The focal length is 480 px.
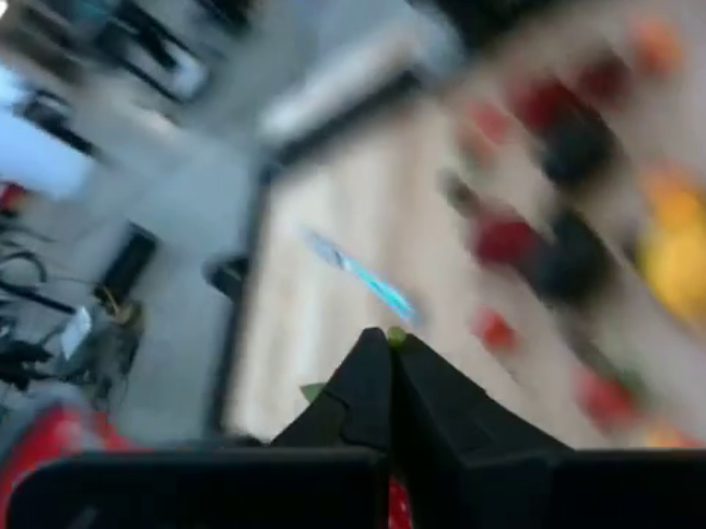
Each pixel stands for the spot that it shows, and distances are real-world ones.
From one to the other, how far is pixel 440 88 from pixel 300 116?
276mm

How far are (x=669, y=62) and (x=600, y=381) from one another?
0.252 meters

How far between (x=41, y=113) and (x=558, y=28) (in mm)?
5150

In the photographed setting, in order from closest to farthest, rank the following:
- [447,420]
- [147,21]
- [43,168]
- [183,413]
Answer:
[447,420] < [183,413] < [147,21] < [43,168]

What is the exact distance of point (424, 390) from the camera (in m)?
0.076

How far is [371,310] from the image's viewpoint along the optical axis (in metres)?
0.455

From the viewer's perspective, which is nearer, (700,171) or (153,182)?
(700,171)

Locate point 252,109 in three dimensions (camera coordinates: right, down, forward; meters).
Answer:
(-0.678, -1.042, 3.196)

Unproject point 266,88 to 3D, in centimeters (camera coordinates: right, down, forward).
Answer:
(-57.7, -117.4, 318.0)

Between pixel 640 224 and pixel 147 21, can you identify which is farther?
pixel 147 21

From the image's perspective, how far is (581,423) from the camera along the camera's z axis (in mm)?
289

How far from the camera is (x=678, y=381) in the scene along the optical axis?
0.266 m

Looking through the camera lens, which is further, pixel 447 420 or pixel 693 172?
pixel 693 172

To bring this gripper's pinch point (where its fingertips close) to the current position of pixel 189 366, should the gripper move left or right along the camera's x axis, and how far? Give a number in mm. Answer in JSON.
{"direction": "left", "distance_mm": 798}

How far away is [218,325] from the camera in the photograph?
7.417ft

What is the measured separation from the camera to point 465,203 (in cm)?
43.5

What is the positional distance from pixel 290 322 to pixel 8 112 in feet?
16.517

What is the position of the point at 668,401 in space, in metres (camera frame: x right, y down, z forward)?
(0.176, 0.077, 0.265)

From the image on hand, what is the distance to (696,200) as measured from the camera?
28.5 cm

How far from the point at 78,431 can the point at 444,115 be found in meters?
0.439

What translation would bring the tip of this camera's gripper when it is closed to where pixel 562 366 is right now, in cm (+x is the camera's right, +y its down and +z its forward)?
(12.9, 4.7, 20.4)

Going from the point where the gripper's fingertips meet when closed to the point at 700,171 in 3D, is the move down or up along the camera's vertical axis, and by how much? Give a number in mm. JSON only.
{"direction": "up", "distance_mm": 81}

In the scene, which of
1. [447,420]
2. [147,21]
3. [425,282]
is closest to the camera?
[447,420]

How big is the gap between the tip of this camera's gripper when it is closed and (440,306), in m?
0.303

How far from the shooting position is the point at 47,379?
299.1cm

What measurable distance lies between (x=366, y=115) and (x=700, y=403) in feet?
1.519

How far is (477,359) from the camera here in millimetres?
359
